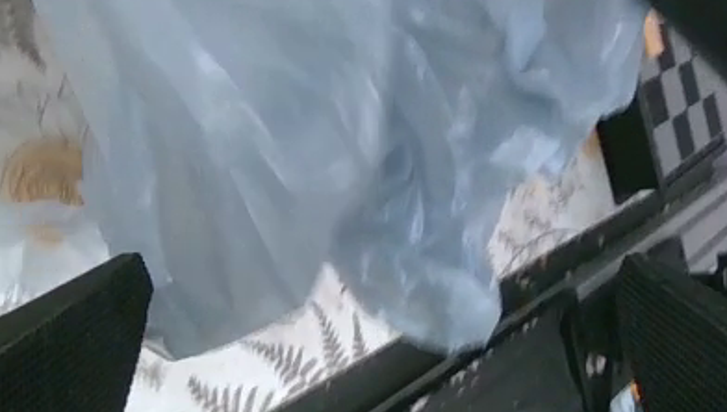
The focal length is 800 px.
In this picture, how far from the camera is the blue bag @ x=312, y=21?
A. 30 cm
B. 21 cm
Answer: B
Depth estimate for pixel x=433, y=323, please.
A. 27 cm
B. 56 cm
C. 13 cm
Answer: A
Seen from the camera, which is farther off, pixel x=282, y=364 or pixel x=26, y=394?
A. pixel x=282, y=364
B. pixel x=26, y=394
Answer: A
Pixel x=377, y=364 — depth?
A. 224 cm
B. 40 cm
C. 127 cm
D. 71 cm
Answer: B
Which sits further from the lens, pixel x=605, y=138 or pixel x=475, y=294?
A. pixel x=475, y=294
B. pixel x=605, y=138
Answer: B
